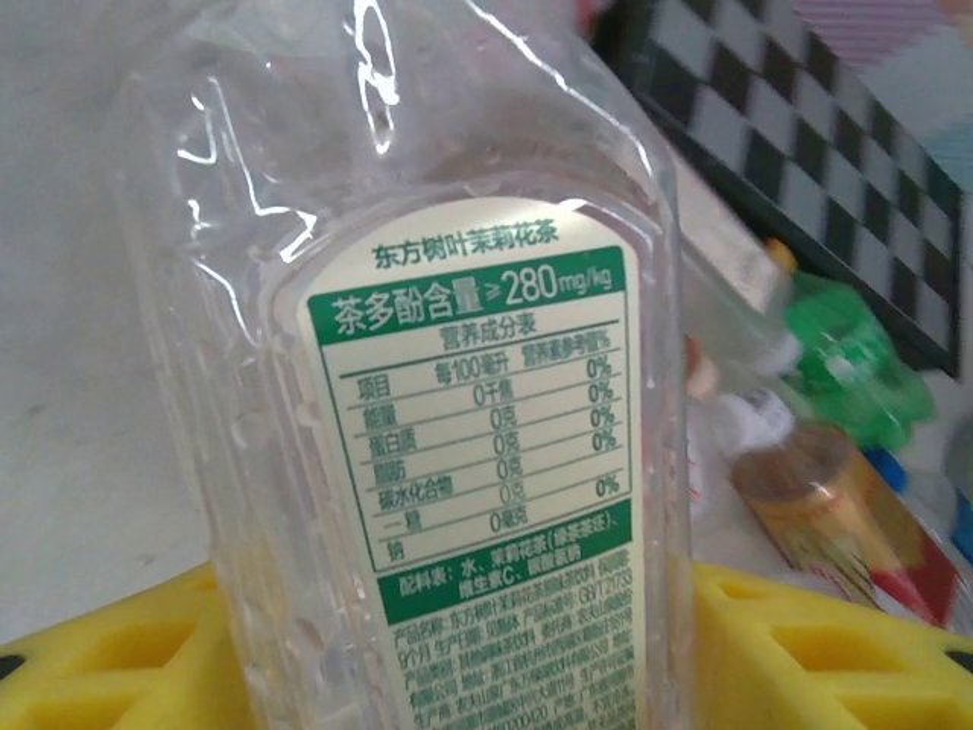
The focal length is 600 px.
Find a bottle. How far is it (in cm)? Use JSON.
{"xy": [829, 513], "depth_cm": 30.7}
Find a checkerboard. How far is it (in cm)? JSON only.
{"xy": [748, 92], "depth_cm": 36.0}
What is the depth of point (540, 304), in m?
0.061
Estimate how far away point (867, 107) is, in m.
0.436
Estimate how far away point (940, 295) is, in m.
0.443
